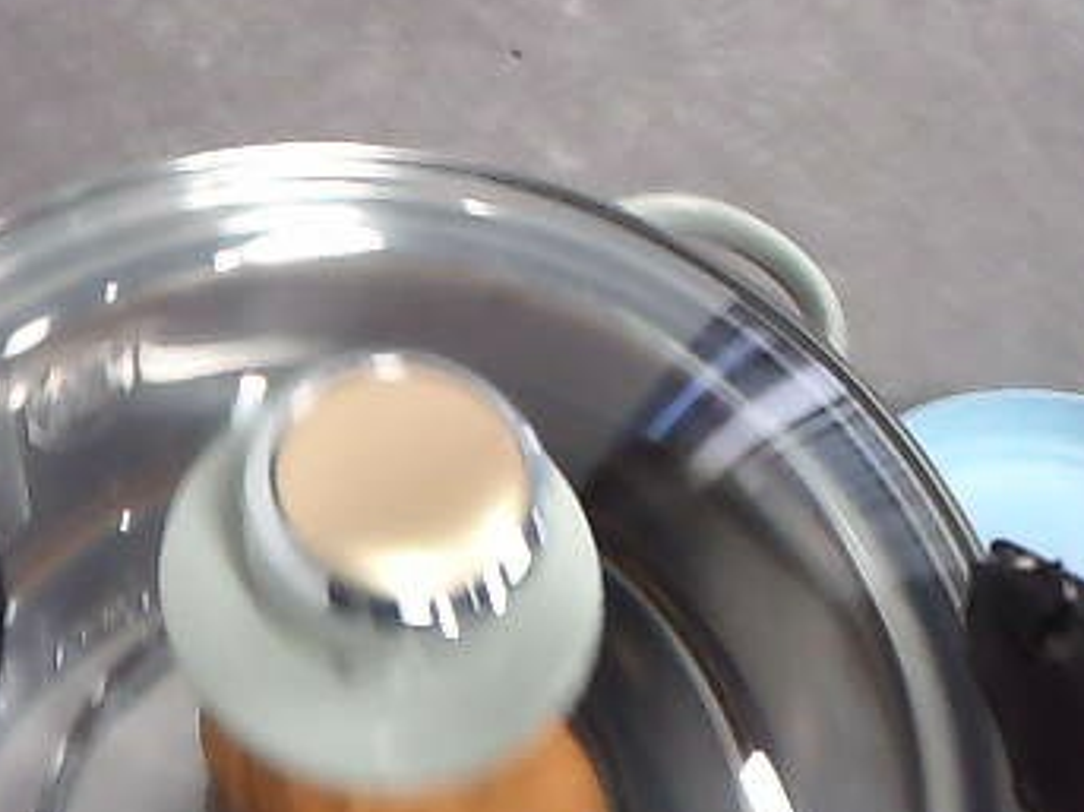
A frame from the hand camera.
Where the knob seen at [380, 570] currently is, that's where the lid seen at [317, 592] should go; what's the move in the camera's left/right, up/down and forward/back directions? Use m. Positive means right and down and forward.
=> [0.009, -0.004, -0.002]
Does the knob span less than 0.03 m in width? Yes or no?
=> no
